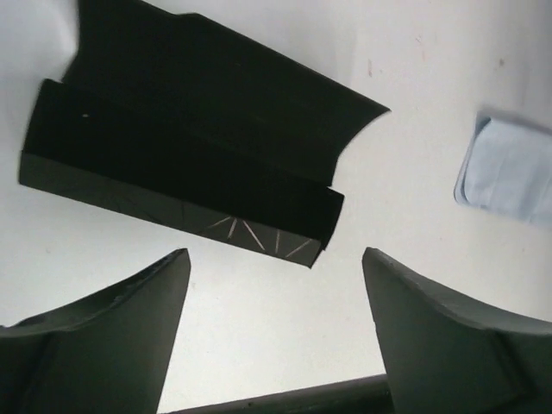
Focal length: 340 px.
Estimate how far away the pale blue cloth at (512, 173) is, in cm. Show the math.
True size ≈ 6.8 cm
Opposite edges: (501, 213), (526, 127)
Size in the image = √((526 - 501)² + (213 - 127)²) = 90 px
Distance = focal length × true size / size in the image = 340 × 6.8 / 90 = 25.7 cm
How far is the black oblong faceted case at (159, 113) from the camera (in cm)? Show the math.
True size ≈ 16.8 cm
Opposite edges: (45, 80), (335, 164)
Size in the image = √((335 - 45)² + (164 - 80)²) = 302 px
Distance = focal length × true size / size in the image = 340 × 16.8 / 302 = 18.9 cm
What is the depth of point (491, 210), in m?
0.265
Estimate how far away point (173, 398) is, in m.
0.234
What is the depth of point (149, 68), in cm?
18.1
